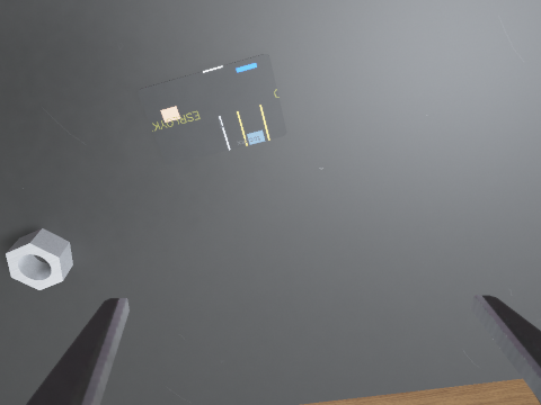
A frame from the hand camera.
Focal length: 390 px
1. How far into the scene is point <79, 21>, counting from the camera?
~22.3 centimetres.
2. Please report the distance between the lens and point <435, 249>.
~31.8 centimetres.
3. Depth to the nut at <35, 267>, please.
~29.6 centimetres.
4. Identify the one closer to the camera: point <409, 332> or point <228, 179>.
Point <228, 179>.
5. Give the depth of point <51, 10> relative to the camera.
~22.0 centimetres.
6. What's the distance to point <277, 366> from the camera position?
~37.6 centimetres.
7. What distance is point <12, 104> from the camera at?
~24.3 centimetres.
